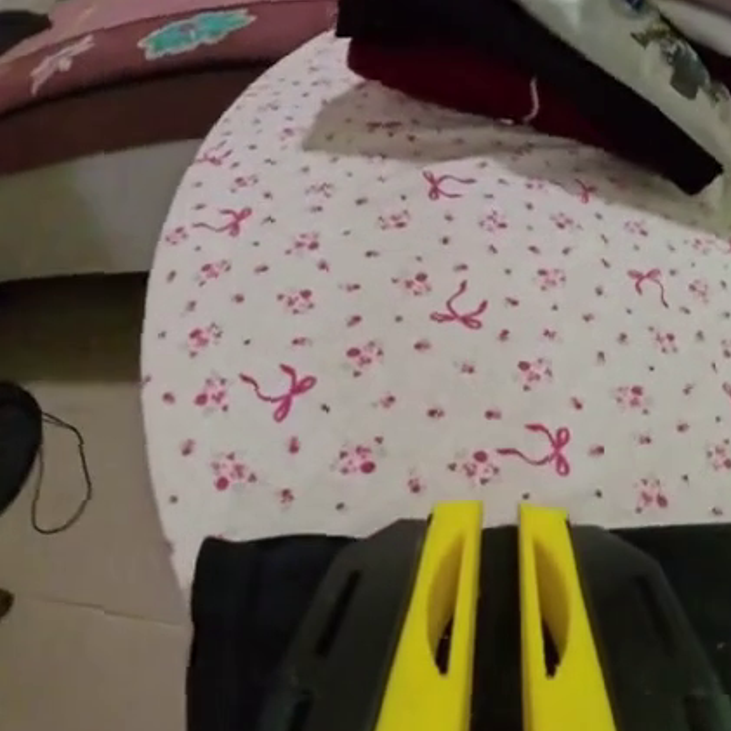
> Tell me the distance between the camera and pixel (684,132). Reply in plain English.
The scene depth at pixel (684,132) is 30.1 cm.
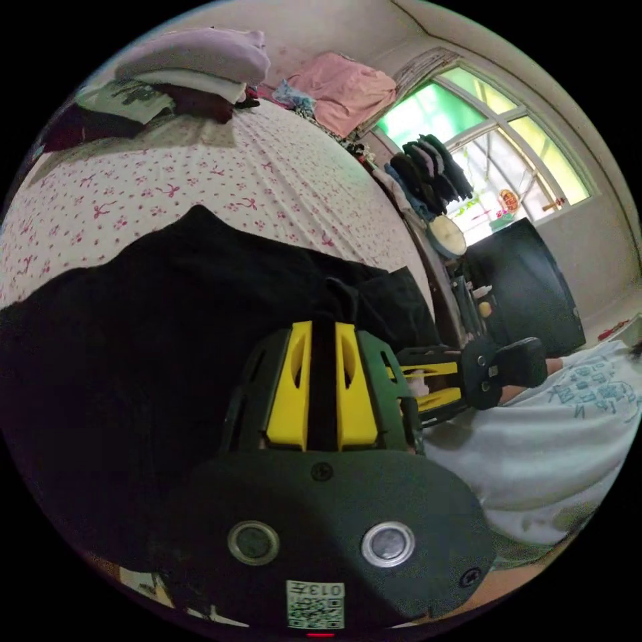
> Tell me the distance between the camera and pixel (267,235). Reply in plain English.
The scene depth at pixel (267,235) is 24.7 cm.
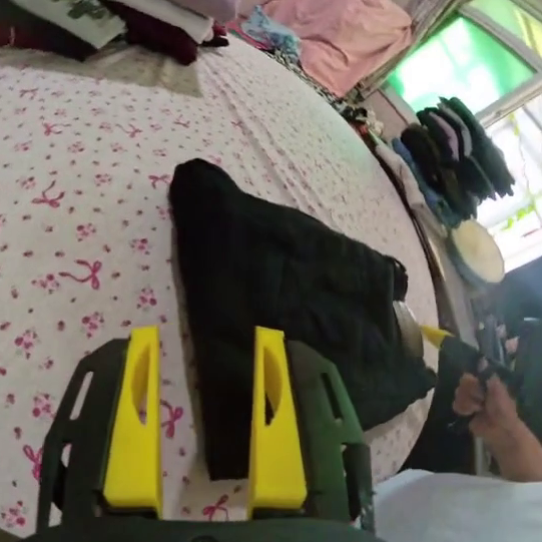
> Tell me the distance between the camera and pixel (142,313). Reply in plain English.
The scene depth at pixel (142,313) is 22.0 cm.
